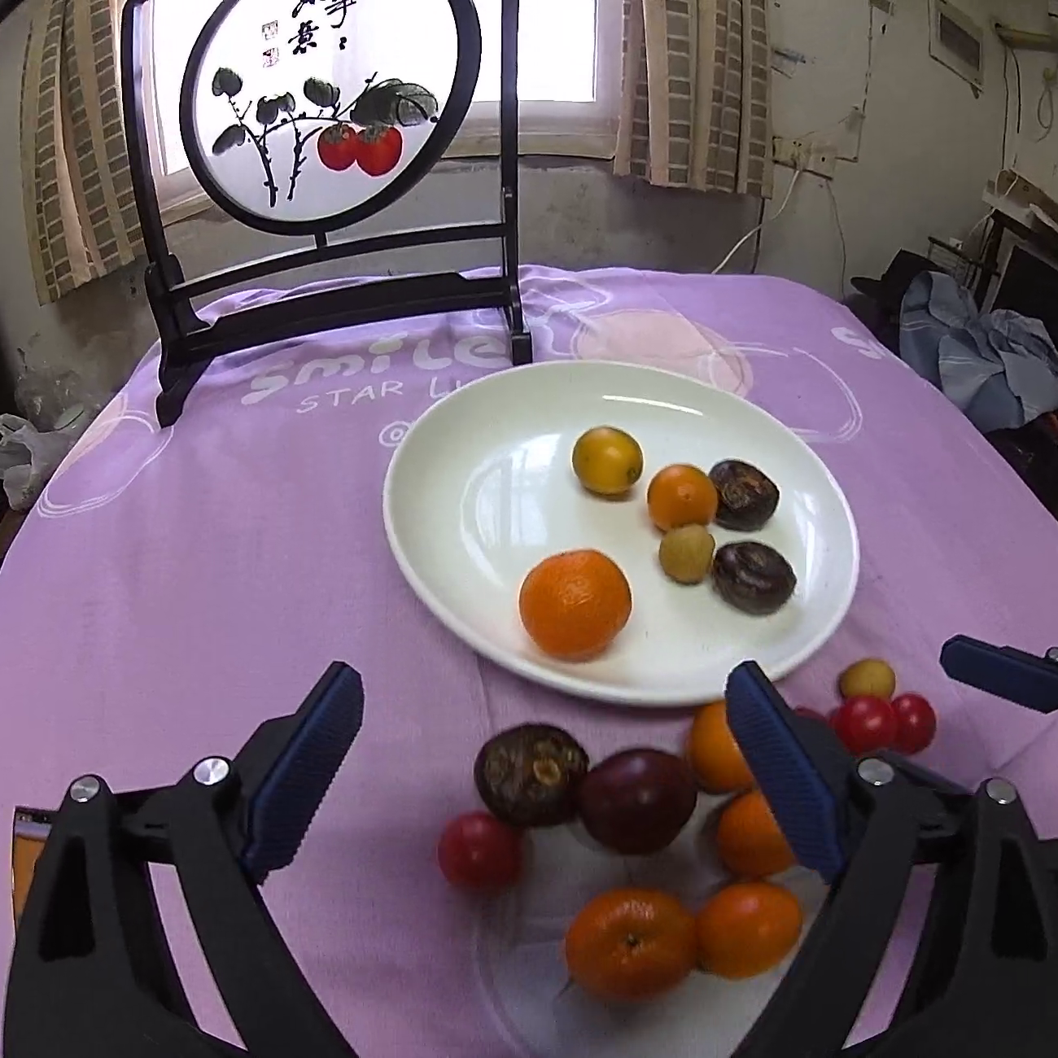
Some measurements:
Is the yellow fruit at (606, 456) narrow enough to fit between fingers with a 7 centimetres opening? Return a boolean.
true
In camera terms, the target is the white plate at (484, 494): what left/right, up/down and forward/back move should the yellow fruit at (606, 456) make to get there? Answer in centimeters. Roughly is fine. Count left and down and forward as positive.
[+7, +2, +2]
